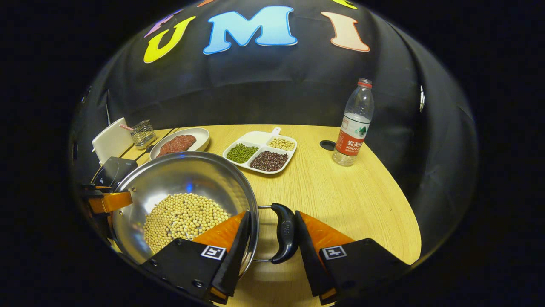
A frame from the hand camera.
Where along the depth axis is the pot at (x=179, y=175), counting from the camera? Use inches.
8.3
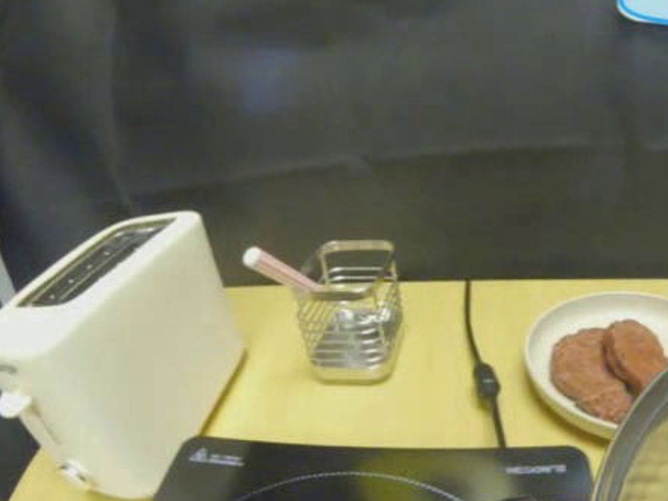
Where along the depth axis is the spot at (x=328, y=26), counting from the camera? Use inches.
20.2
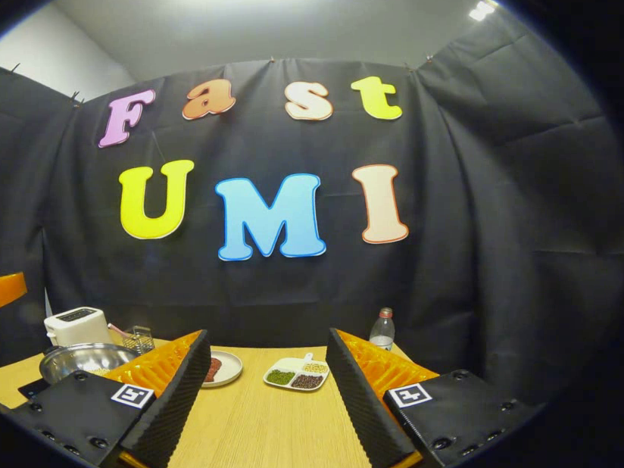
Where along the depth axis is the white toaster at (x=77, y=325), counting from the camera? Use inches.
15.2
